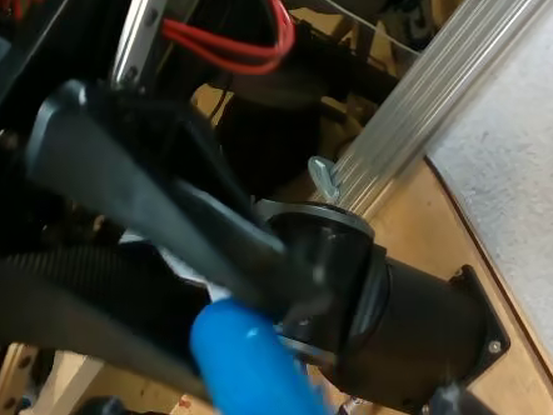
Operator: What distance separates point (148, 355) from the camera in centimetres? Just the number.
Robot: 17.6
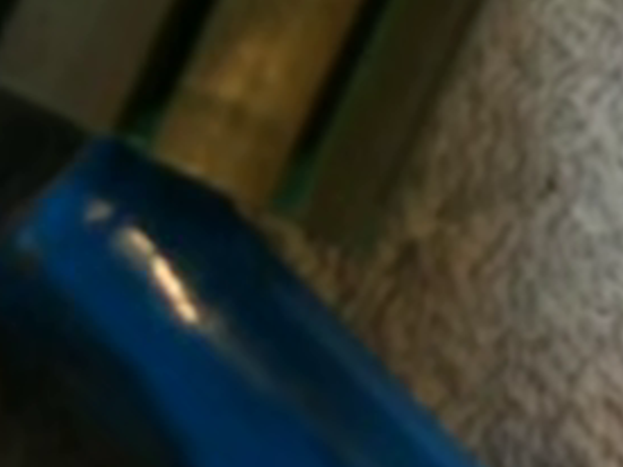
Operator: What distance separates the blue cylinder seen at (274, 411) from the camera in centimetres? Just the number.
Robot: 9.8
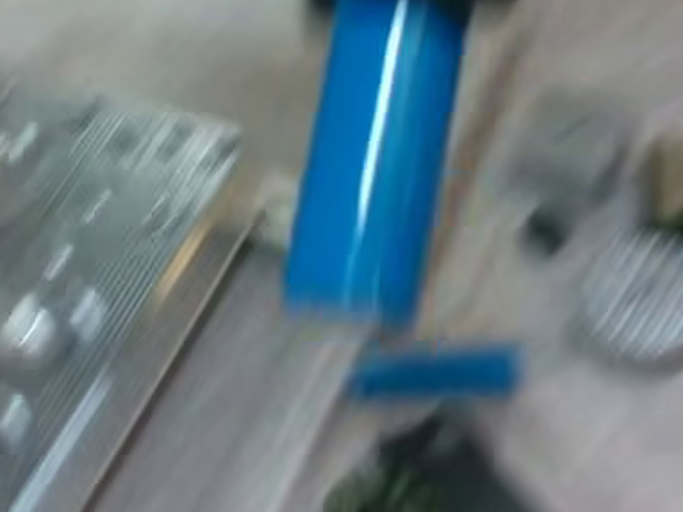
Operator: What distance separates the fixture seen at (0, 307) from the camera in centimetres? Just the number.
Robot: 41.2
